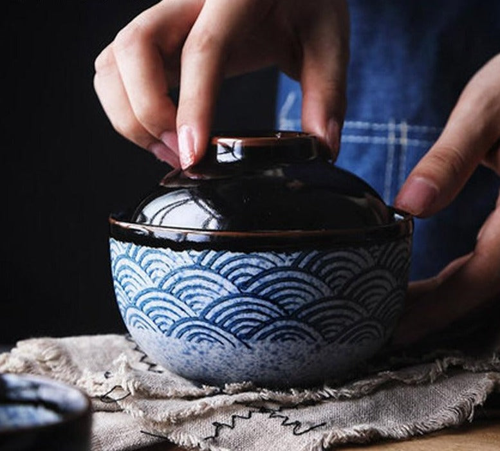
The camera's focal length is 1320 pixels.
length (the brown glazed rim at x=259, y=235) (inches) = 5
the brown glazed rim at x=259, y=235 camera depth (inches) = 22
